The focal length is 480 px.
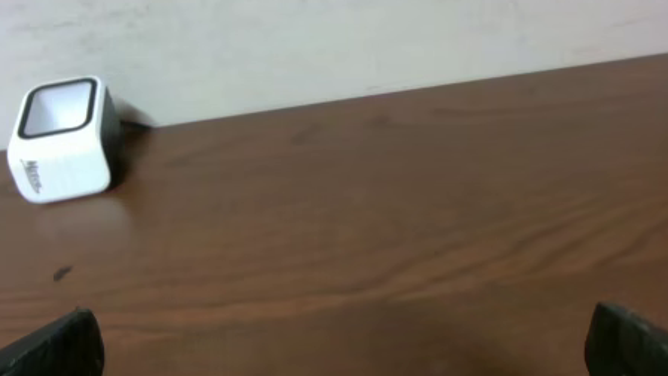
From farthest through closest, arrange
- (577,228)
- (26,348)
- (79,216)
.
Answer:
1. (79,216)
2. (577,228)
3. (26,348)

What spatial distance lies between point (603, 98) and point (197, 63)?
46.3cm

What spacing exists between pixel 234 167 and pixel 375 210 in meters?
0.169

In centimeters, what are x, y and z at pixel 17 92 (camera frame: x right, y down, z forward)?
(-37.6, -11.3, 56.6)

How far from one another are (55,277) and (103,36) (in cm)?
29.2

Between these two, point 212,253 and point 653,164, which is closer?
point 212,253

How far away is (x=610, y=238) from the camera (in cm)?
34.4

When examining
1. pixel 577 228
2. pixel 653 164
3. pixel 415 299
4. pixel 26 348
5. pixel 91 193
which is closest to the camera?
pixel 26 348

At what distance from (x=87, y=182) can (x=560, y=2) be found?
0.561 meters

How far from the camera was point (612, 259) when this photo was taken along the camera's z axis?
0.327 metres

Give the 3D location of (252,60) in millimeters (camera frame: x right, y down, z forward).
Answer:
(-97, -152, 568)

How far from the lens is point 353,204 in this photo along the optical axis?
1.372 feet

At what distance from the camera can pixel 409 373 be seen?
0.898 feet

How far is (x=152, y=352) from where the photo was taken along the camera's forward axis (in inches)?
12.10

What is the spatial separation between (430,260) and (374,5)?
329mm

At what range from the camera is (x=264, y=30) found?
551mm

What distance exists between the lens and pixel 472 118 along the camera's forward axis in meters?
0.524

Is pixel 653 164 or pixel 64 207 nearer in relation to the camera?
pixel 653 164

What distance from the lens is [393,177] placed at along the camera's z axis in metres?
0.445

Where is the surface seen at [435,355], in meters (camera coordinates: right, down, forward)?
(0.058, 0.097, 0.281)

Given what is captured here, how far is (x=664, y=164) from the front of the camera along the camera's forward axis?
413 mm

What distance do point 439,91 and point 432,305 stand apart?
349mm

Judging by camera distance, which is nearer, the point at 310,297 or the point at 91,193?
the point at 310,297
